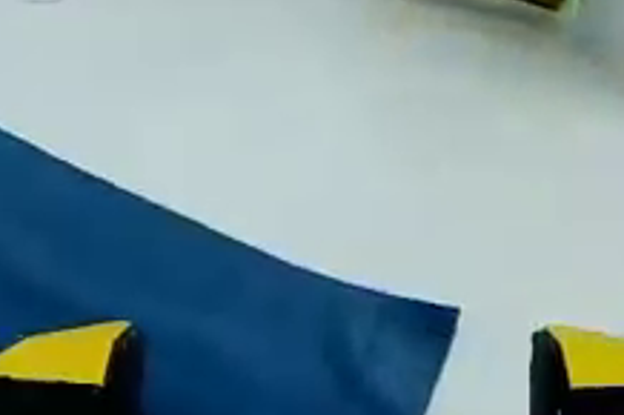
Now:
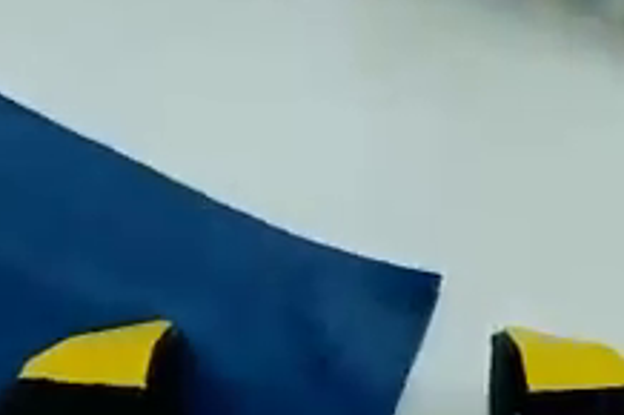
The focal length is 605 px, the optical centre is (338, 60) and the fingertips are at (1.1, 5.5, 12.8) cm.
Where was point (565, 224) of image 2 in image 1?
[570, 259]
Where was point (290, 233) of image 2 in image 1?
[321, 272]
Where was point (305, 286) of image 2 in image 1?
[335, 318]
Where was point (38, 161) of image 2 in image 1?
[87, 211]
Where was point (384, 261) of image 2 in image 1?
[409, 297]
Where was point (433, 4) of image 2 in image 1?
[443, 57]
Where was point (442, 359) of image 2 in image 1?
[460, 378]
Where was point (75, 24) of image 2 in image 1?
[109, 84]
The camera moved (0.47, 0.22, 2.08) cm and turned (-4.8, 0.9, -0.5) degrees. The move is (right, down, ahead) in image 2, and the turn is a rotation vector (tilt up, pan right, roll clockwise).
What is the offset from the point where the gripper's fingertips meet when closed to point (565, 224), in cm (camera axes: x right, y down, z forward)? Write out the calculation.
Match in image 1: (570, 259)
Lens distortion: too large to triangulate
Depth ≈ 19.2 cm
Right of the camera ≈ 7.8 cm
Down from the camera ≈ 5.7 cm
From the fingertips = (right, down, depth) − fingertips = (7.8, 5.7, 19.2) − (1.1, 5.5, 12.8) = (6.7, 0.2, 6.4) cm
Between the fingers? no
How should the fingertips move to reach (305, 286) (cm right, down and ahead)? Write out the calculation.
Match in image 1: (335, 318)
Lens distortion: too large to triangulate
Depth ≈ 14.4 cm
Right of the camera ≈ -0.8 cm
Down from the camera ≈ 5.7 cm
From the fingertips = (right, down, depth) − fingertips = (-0.8, 5.7, 14.4) − (1.1, 5.5, 12.8) = (-1.9, 0.2, 1.6) cm
Between the fingers? no
